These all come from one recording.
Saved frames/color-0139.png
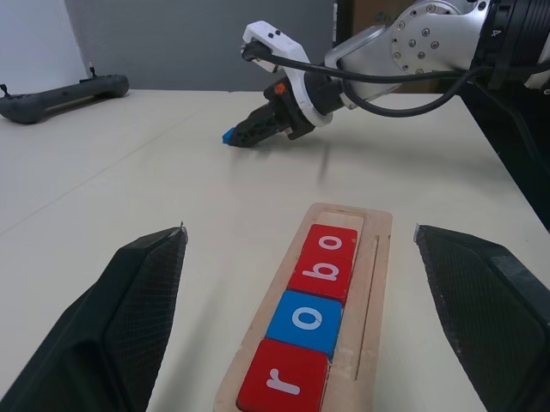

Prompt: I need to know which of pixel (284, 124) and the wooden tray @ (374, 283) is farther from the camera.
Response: The more distant is pixel (284, 124).

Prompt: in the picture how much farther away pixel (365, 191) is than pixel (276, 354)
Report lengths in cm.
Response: Close to 16.8 centimeters.

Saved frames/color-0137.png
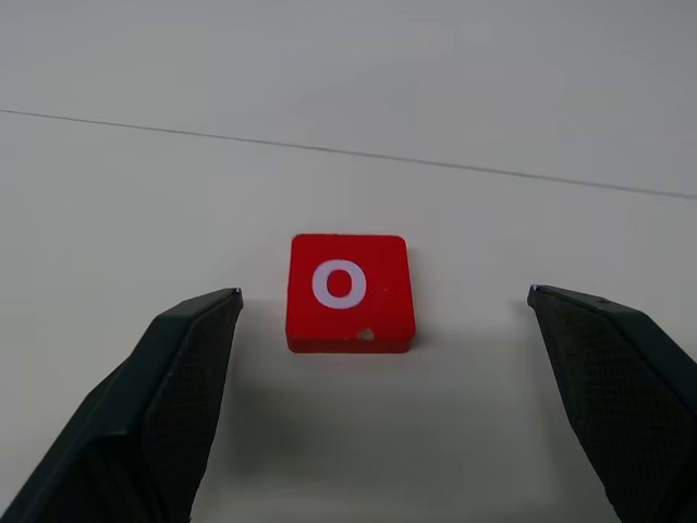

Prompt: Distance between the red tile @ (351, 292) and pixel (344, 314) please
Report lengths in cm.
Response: They're about 0.6 centimeters apart.

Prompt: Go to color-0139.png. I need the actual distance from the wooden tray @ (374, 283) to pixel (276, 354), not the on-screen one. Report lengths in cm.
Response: Just about 7.5 centimeters.

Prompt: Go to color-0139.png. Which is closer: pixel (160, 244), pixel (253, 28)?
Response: pixel (160, 244)

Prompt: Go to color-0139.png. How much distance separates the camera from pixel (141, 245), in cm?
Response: About 8.0 centimeters from the camera.

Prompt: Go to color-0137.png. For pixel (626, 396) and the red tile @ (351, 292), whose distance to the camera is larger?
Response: The red tile @ (351, 292) is deeper.

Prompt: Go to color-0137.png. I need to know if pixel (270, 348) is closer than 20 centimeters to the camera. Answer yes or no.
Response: Yes

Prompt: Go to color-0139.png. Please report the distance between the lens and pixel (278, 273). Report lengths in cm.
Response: Around 20.1 centimeters.

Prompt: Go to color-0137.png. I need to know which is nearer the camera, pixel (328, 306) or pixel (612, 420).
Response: It's pixel (612, 420).

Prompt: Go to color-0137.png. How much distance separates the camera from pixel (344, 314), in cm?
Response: Close to 10.5 centimeters.

